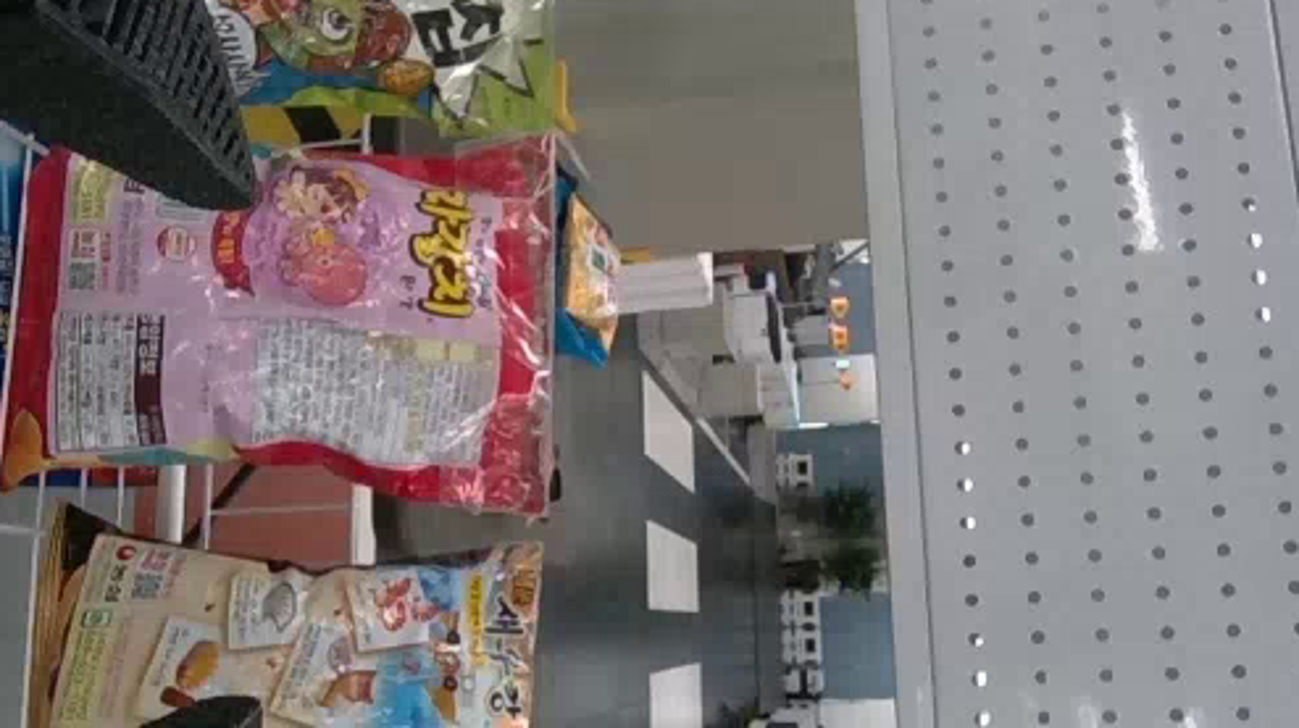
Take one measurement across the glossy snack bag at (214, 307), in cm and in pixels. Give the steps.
Real size ~ 22.0 cm
Edge pixels: (24, 297), (549, 326)
Size in pixels = sqrt((549 - 24)**2 + (326 - 297)**2) = 526 px
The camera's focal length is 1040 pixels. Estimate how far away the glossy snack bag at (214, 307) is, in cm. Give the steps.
Distance = focal length * real size / size in pixels = 1040 * 22.0 / 526 = 43.5 cm
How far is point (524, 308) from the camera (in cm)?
47.1
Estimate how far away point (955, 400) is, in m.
0.438
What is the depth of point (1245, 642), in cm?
40.3
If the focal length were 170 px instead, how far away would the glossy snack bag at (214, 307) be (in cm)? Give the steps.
Distance = focal length * real size / size in pixels = 170 * 22.0 / 526 = 7.1 cm
